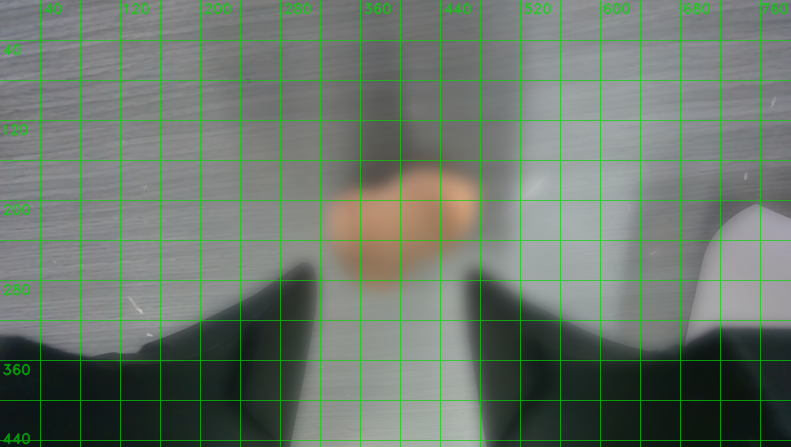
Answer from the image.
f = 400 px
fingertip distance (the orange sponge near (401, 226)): 25 mm
